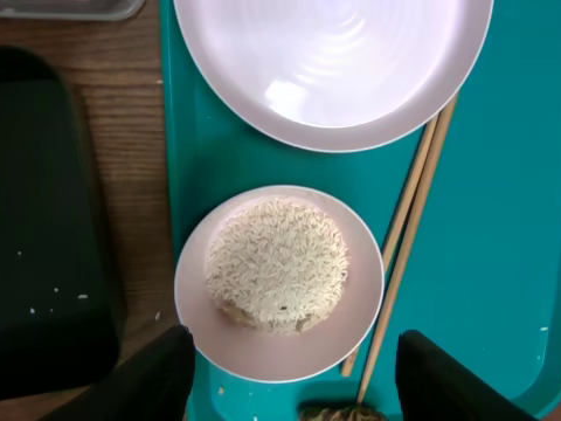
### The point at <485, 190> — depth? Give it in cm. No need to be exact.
Roughly 27 centimetres

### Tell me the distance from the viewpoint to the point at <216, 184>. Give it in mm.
Roughly 246 millimetres

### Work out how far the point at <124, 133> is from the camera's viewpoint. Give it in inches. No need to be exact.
Roughly 9 inches

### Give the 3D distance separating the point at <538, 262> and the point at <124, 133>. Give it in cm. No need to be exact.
Roughly 31 centimetres

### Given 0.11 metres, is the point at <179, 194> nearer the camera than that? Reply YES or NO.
NO

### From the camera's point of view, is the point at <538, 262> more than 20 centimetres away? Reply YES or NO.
YES

